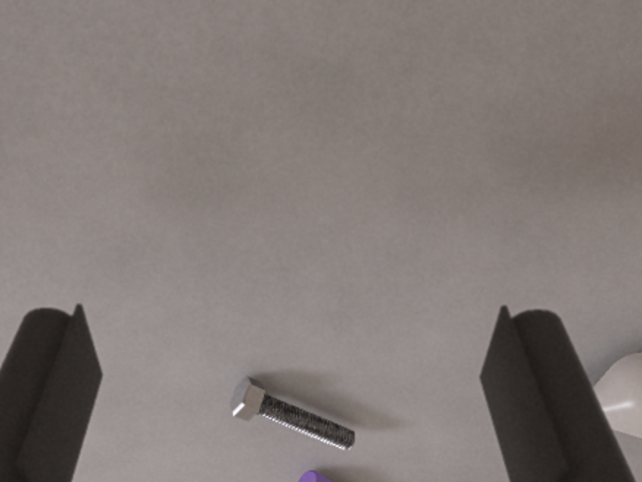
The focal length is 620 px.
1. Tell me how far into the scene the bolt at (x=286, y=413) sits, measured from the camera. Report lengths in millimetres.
Approximately 215 mm.
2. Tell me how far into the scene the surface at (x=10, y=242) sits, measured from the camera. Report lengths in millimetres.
Approximately 176 mm.
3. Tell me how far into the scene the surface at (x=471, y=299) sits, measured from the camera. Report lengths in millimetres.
Approximately 195 mm.
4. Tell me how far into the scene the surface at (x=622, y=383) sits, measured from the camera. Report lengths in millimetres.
Approximately 198 mm.
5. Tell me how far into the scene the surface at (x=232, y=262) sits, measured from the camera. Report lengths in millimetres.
Approximately 183 mm.
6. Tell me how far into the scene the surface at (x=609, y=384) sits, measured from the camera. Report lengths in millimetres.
Approximately 202 mm.
